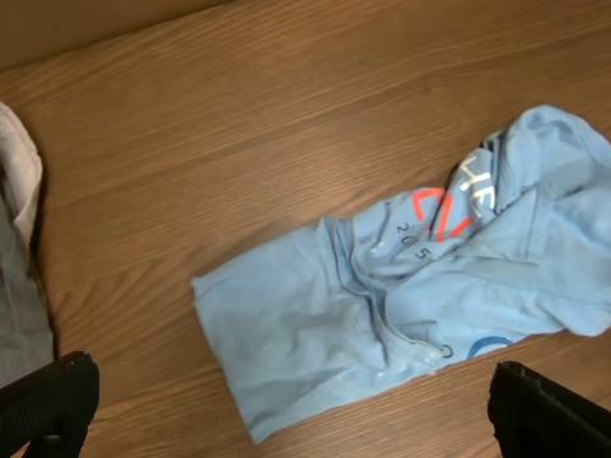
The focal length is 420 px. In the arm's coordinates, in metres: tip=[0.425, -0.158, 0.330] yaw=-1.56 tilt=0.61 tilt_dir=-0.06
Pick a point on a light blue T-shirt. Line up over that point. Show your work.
Light blue T-shirt: pixel (387, 293)
Spot straight below the gripper: (278, 313)
Gap right in the picture: about 0.103 m
Gap up in the picture: about 0.020 m
Picture right, in the arm's axes = (cos(yaw), sin(yaw)) = (cos(-1.56), sin(-1.56)) = (0.011, -1.000)
Picture up, in the arm's axes = (-sin(yaw), cos(yaw)) = (1.000, 0.011)
Move = gap right * picture right + gap up * picture up = 0.103 * (0.011, -1.000) + 0.020 * (1.000, 0.011) = (0.021, -0.103) m
New position = tip + move = (0.425, -0.158) + (0.021, -0.103) = (0.446, -0.261) m
Length of the move = sqrt(0.021^2 + (-0.103)^2) = 0.105 m
Already lined up (within 0.02 m)? 0.105 >= 0.02, so no
